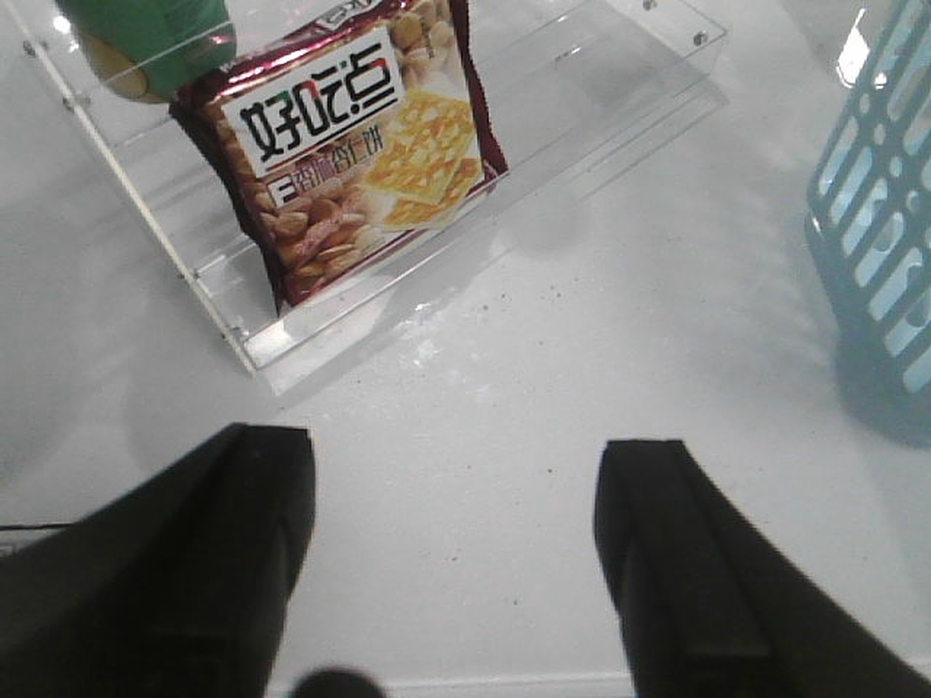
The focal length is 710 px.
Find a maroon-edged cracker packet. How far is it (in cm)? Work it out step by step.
Position in the image: (346, 138)
Opposite edges: (232, 200), (475, 72)
Apparent span = sqrt((475 - 232)**2 + (200 - 72)**2) = 275 px
Physical span ~ 13.6 cm
Distance from the camera = focal length * physical span / apparent span = 710 * 13.6 / 275 = 35.1 cm
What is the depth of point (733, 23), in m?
0.497
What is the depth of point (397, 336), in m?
0.376
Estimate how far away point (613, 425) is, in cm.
35.1
